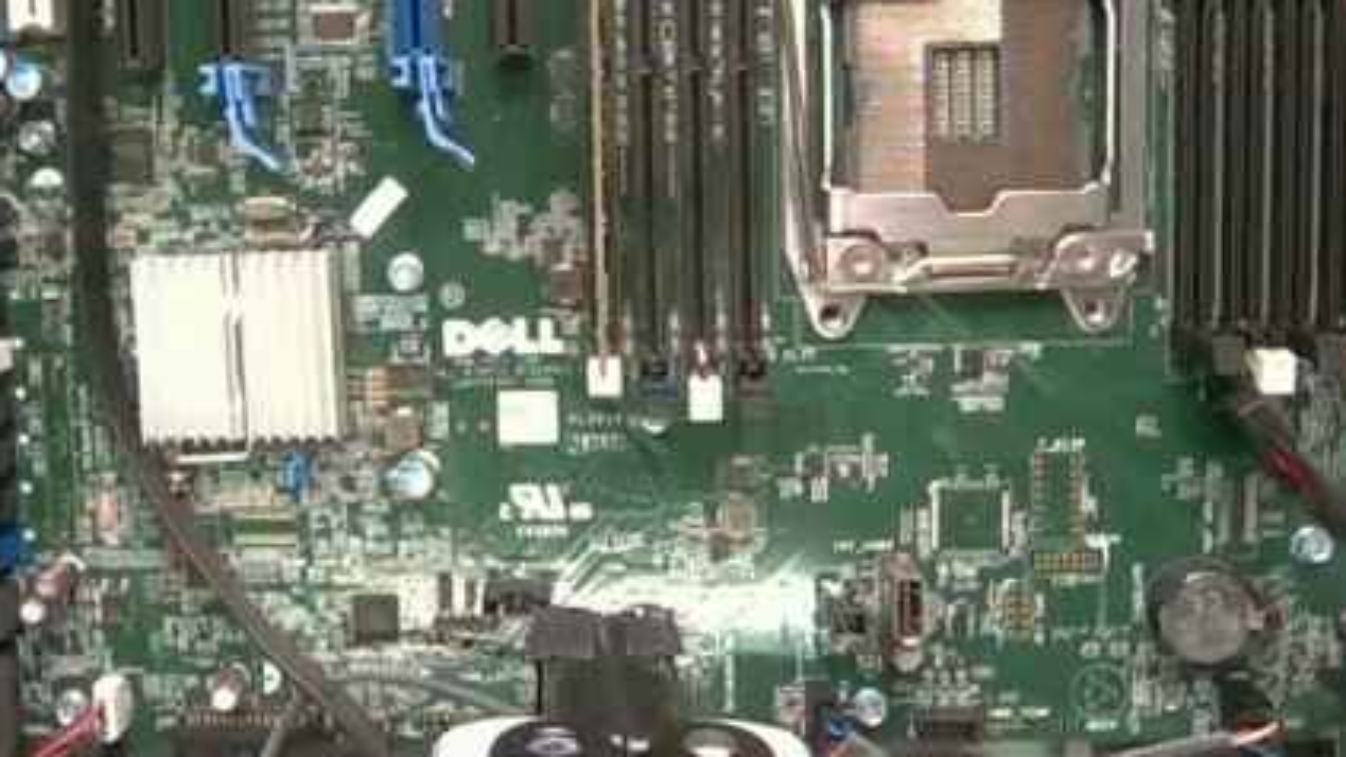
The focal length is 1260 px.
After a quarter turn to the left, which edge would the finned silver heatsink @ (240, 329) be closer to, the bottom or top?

bottom

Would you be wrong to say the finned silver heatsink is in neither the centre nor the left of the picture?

yes

